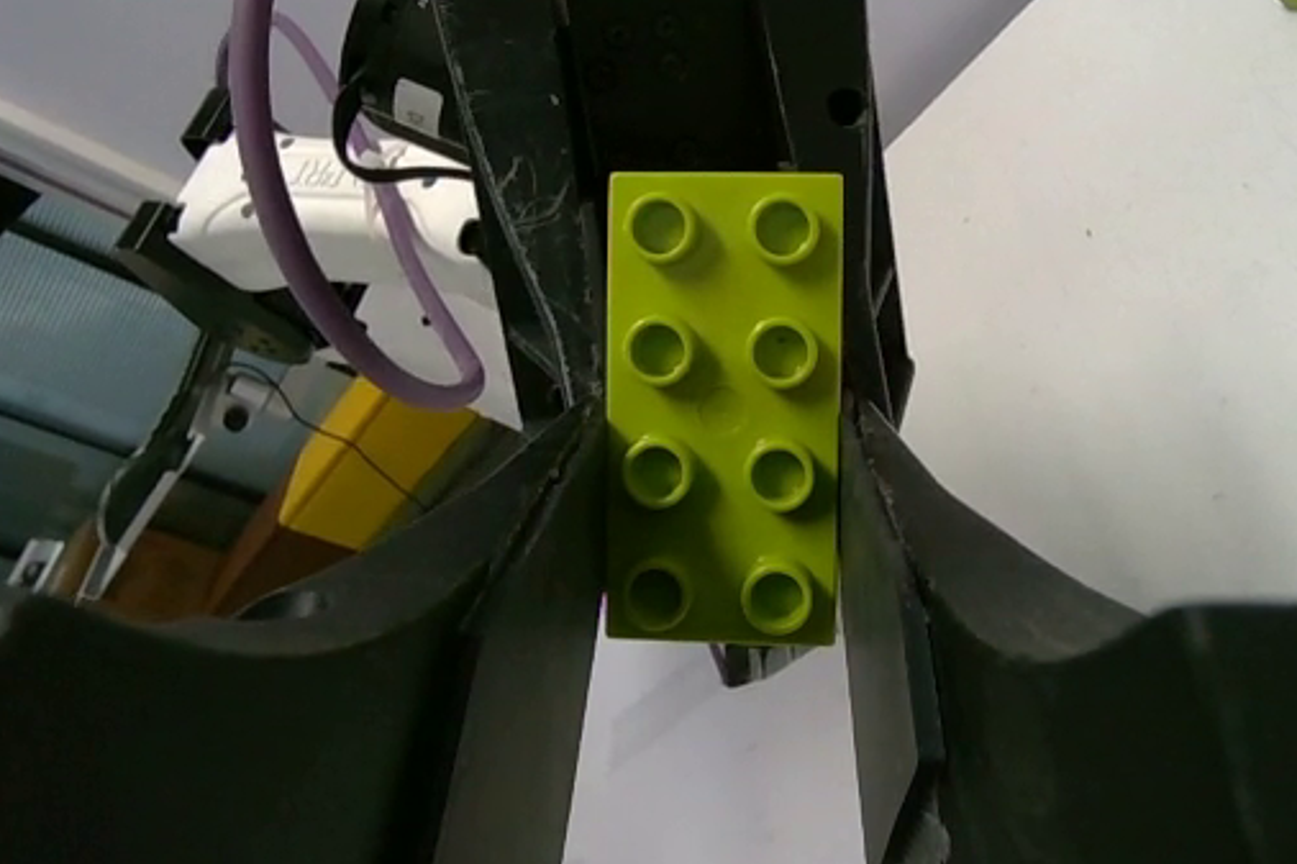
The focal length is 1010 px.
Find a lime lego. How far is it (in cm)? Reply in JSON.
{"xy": [721, 393], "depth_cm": 13.6}
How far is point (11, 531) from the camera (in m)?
3.57
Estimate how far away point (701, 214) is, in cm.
13.7
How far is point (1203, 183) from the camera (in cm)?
55.8
